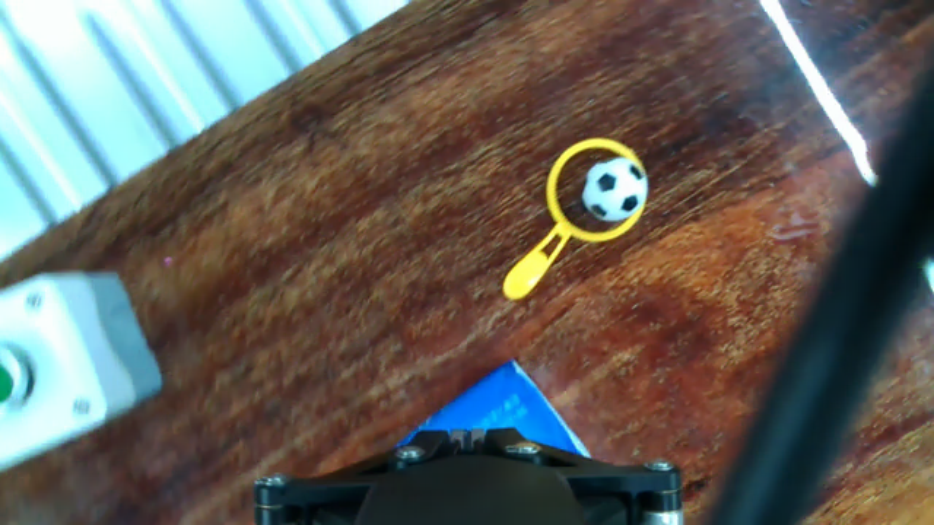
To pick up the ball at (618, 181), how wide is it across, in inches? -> 1.3 inches.
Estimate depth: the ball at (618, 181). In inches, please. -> 14.3 inches.
